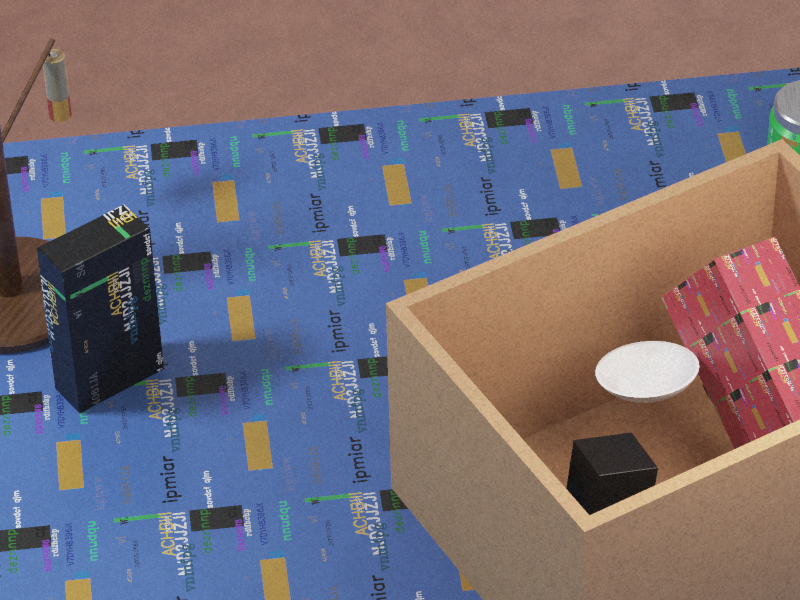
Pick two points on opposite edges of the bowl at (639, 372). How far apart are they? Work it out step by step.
Real size ≈ 8.5 cm
Opposite edges: (596, 372), (697, 372)
Size in pixels = 697 − 596 = 101 px
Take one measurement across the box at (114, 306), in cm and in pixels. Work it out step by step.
Real size ≈ 10.0 cm
Opposite edges: (46, 316), (156, 301)
Size in pixels = √((156 − 46)² + (316 − 301)²) = 111 px
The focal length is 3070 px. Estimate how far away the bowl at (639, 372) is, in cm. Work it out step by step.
Distance from the camera = focal length × real size / size in pixels = 3070 × 8.5 / 101 = 258.4 cm
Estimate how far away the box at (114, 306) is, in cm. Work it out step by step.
Distance from the camera = focal length × real size / size in pixels = 3070 × 10.0 / 111 = 276.6 cm
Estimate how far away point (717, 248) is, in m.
2.701
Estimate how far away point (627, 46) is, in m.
4.200
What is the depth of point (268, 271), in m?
2.891
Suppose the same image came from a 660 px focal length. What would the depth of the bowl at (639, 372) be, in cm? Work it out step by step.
Distance from the camera = focal length × real size / size in pixels = 660 × 8.5 / 101 = 55.5 cm
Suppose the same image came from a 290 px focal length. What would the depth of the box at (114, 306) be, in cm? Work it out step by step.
Distance from the camera = focal length × real size / size in pixels = 290 × 10.0 / 111 = 26.1 cm
